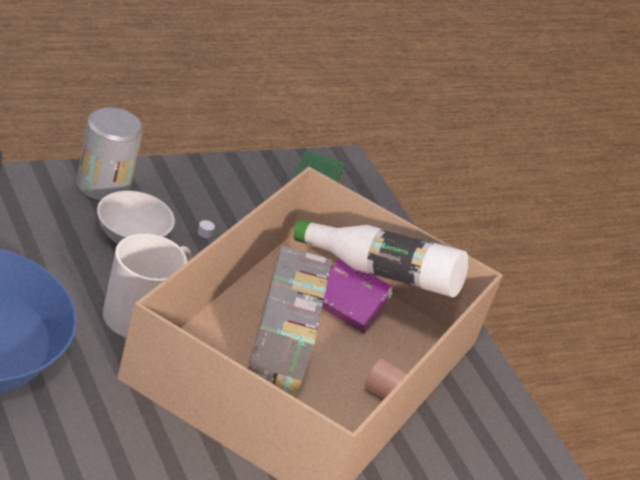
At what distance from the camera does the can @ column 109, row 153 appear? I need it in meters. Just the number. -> 2.09
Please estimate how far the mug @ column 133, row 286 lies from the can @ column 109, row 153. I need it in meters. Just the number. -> 0.26
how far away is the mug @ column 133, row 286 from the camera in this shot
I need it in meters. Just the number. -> 1.90
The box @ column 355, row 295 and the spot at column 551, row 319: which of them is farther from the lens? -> spot at column 551, row 319
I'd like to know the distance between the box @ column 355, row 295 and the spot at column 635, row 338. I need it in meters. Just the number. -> 1.88
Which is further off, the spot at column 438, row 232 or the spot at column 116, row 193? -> spot at column 438, row 232
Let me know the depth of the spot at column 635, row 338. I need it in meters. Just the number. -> 3.79
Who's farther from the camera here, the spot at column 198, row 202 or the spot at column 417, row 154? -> spot at column 417, row 154
